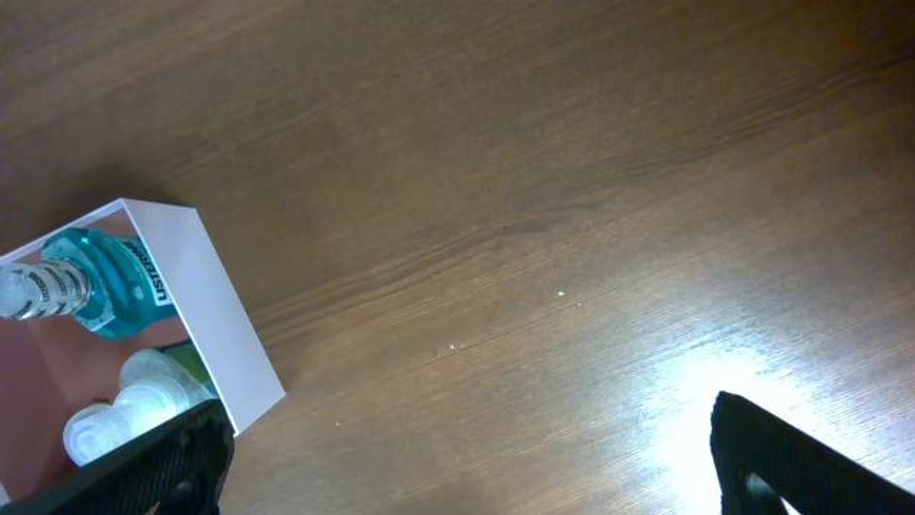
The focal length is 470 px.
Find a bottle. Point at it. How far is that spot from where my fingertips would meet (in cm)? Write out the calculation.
Where the fingertips would meet: at (452, 426), depth ≈ 9.5 cm
Bottle: at (93, 281), depth ≈ 28.6 cm
Forward = object depth − fingertip depth = 28.6 − 9.5 = 19.1 cm
Right of the fingertips ≈ -22.3 cm
Down from the fingertips ≈ -1.9 cm
Total distance = √(forward² + right² + down²) = √(19.1² + (-22.3)² + (-1.9)²) = 29.4 cm
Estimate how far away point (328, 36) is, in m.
0.417
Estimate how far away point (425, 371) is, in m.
0.422
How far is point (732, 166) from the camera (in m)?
0.411
